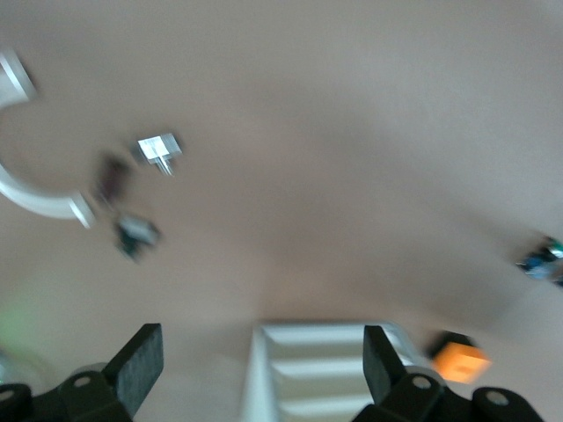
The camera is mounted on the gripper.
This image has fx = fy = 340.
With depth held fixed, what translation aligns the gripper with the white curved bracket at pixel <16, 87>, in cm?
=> 29.2 centimeters left, 18.6 centimeters up.
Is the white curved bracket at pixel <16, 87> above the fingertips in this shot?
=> Yes.
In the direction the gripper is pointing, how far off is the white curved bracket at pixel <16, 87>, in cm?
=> Roughly 23.4 centimeters.
